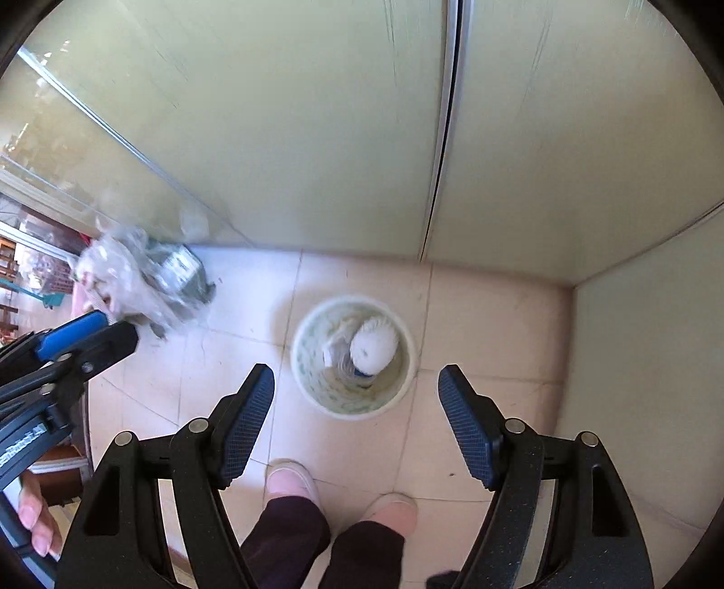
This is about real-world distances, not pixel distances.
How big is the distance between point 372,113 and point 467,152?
0.232 ft

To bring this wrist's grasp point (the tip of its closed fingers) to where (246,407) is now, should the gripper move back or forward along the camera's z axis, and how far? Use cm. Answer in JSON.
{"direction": "back", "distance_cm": 4.8}

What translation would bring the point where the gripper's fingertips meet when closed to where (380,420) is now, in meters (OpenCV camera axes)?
(0.052, 0.205, 0.390)

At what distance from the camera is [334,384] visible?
434mm

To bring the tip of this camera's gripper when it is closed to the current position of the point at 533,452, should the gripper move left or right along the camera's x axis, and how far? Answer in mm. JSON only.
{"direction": "right", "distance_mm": 46}

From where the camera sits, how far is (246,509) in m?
0.518

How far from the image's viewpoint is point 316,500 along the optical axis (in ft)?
1.583

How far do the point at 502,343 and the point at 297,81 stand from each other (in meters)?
0.523

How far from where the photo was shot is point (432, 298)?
51.8cm

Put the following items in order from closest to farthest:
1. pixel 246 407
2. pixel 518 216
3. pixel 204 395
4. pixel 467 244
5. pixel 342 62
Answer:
pixel 246 407, pixel 342 62, pixel 518 216, pixel 467 244, pixel 204 395

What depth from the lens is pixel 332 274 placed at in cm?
56.9

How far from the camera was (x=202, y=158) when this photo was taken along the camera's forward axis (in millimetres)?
209

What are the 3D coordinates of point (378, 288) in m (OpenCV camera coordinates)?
(0.049, -0.021, 0.545)

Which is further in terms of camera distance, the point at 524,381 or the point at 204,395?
the point at 204,395

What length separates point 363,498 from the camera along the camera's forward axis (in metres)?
0.496

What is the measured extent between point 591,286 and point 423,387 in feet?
1.247

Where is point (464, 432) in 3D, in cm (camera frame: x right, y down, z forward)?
(3.6, 4.3, 7.8)

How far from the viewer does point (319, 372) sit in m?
0.423

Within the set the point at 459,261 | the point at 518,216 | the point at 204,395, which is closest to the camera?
the point at 518,216

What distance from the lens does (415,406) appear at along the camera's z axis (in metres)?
0.511

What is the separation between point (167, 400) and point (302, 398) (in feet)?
1.310

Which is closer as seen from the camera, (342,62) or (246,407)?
(246,407)

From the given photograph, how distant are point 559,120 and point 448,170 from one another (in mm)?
99

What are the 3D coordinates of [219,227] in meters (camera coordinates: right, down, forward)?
(-0.212, -0.113, 0.392)

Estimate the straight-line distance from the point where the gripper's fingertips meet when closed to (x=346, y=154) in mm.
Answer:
162

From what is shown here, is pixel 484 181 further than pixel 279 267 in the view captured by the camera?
No

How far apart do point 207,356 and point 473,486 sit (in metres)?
0.679
